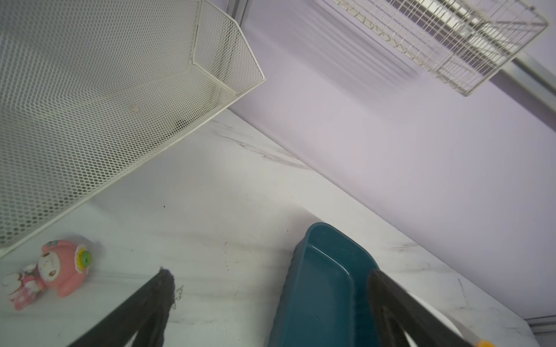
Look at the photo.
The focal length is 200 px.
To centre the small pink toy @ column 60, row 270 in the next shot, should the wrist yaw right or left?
left

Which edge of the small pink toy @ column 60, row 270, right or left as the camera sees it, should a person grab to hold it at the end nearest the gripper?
right

